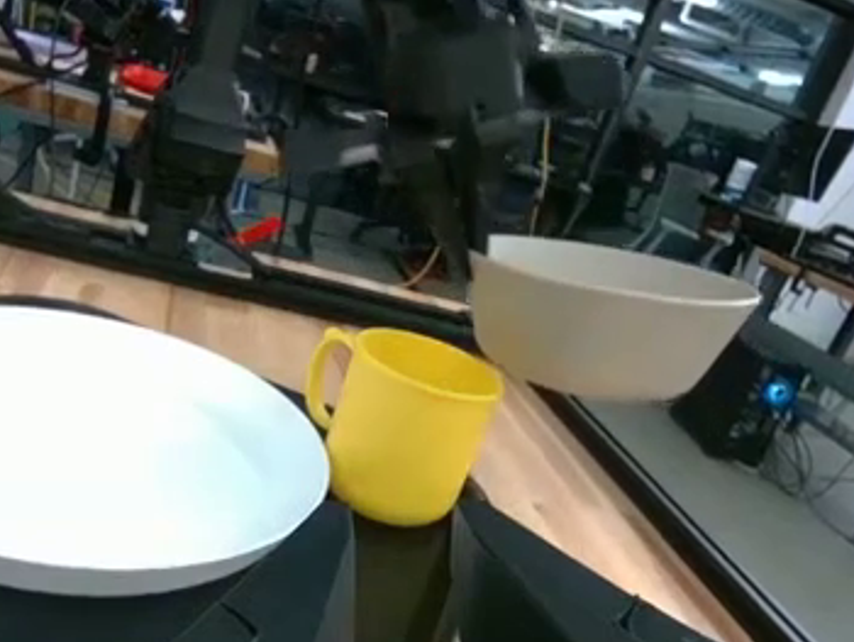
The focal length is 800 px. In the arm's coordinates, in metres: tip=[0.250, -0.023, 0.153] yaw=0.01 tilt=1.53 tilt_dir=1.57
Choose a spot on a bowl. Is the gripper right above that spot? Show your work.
Bowl: at (616, 318)
Going straight down, the gripper lands: below the image
Offset right in the image ≈ 0.133 m
Offset up in the image ≈ 0.287 m
Image right, in the arm's axes = (cos(yaw), sin(yaw)) = (cos(0.01), sin(0.01)) = (1.000, 0.010)
Image up, in the arm's axes = (-sin(yaw), cos(yaw)) = (-0.010, 1.000)
Move = offset right * image right + offset up * image up = 0.133 * (1.000, 0.010) + 0.287 * (-0.010, 1.000) = (0.130, 0.288) m
Target = tip + move = (0.250, -0.023) + (0.130, 0.288) = (0.380, 0.265) m
Length of the move = sqrt(0.130^2 + 0.288^2) = 0.316 m
Lined up (within 0.02 m)? 0.316 >= 0.02, so no
